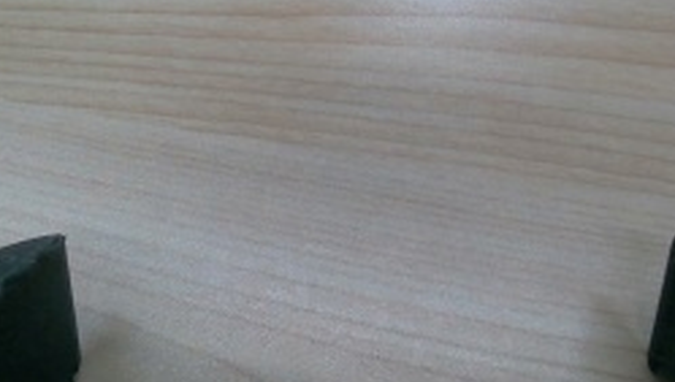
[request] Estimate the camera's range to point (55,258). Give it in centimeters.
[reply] ~7.7 centimeters
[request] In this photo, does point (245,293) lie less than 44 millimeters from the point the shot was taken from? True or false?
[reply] False
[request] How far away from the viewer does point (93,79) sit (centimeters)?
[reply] ~12.3 centimeters
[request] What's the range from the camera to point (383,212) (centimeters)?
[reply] ~11.0 centimeters
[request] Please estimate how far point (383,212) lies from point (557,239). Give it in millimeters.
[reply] ~32 millimeters
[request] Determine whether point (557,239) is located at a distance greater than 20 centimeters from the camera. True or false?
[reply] False
